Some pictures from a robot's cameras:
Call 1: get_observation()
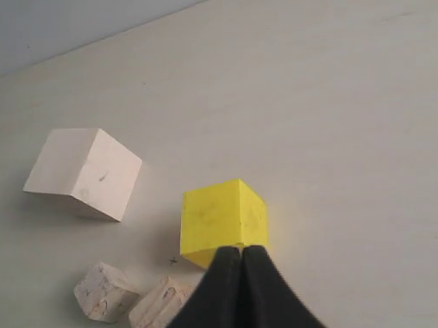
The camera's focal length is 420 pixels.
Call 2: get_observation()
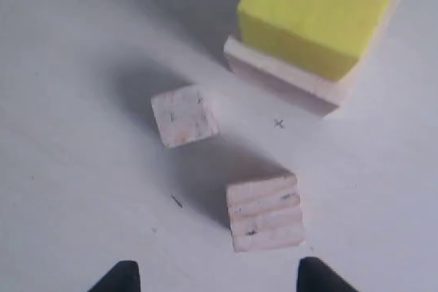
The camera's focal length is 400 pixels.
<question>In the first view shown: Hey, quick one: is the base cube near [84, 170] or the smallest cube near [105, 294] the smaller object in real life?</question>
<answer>The smallest cube</answer>
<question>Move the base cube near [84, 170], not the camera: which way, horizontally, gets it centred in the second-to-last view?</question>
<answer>Right</answer>
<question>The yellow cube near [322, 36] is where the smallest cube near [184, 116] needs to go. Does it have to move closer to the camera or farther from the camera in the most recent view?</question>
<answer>Closer</answer>
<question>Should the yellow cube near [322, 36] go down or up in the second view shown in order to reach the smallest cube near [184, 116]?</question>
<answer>Down</answer>
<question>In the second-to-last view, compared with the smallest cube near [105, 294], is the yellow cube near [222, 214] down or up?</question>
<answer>Up</answer>
